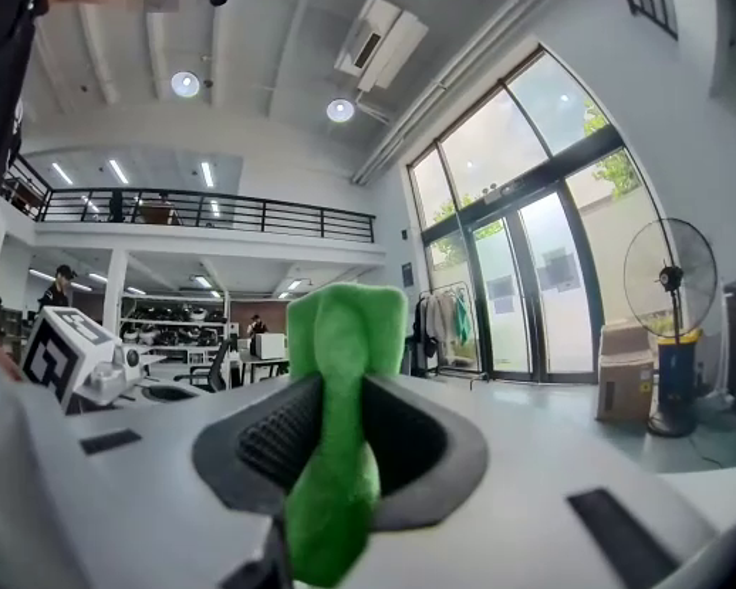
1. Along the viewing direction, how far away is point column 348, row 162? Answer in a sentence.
The estimated depth of point column 348, row 162 from the camera is 5.22m.
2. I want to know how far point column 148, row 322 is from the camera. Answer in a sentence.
From the lens, point column 148, row 322 is about 2.49m away.
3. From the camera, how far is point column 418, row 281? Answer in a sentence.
From the viewpoint of this photo, point column 418, row 281 is 4.07m away.
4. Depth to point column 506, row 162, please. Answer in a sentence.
The distance from the camera to point column 506, row 162 is 2.64m.
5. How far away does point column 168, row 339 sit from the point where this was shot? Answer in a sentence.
The depth at point column 168, row 339 is 2.77m.
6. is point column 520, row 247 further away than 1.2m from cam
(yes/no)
Yes
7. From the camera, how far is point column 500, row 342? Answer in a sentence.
Point column 500, row 342 sits 3.00m from the camera.
